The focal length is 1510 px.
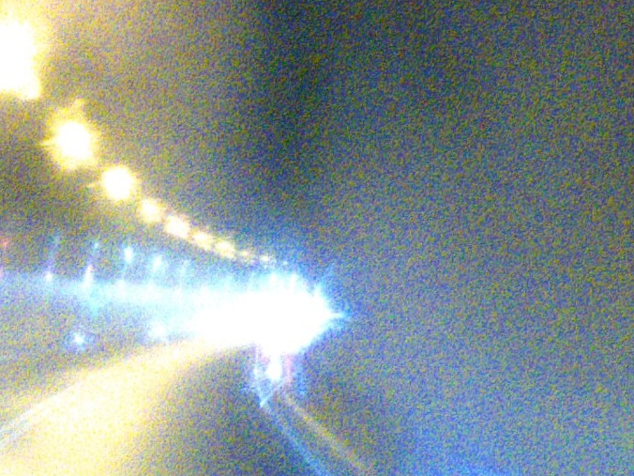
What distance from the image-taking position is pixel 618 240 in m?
11.2

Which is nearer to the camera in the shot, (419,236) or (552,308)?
(552,308)

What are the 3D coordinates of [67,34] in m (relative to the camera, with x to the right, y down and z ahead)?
(-3.46, -2.70, 20.95)

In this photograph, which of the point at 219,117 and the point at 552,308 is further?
the point at 219,117

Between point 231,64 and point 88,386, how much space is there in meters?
8.19

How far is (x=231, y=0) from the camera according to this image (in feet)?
60.8

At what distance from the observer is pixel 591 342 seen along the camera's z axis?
1202cm

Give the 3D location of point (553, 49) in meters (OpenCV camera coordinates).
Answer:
(1.89, -1.43, 12.47)

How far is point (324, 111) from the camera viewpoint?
87.8ft

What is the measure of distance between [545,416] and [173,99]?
1541cm

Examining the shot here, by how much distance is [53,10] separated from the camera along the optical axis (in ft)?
62.8

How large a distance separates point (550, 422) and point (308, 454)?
4.34 m

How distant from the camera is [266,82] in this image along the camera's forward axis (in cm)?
2536

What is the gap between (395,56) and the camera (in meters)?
19.2

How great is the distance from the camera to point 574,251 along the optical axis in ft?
40.8

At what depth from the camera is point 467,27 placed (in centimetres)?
1496

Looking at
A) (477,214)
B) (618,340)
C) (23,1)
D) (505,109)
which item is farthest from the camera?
(23,1)

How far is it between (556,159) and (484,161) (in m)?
2.57

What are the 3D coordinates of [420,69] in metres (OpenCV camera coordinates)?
(1.20, -1.87, 18.06)

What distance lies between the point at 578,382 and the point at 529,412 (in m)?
1.42

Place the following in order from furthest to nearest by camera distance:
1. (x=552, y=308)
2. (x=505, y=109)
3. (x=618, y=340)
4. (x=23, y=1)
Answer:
(x=23, y=1) → (x=505, y=109) → (x=552, y=308) → (x=618, y=340)

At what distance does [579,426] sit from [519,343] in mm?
1806

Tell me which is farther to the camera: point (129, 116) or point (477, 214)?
point (129, 116)
